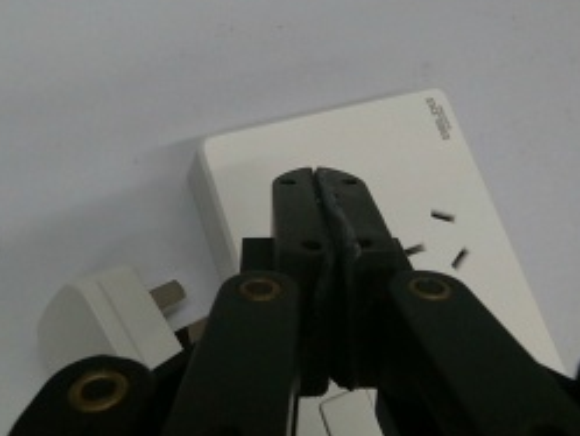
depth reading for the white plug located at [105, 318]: 11.0 cm.
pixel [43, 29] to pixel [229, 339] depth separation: 9.7 cm.
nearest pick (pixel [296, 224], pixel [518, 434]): Pixel [518, 434].
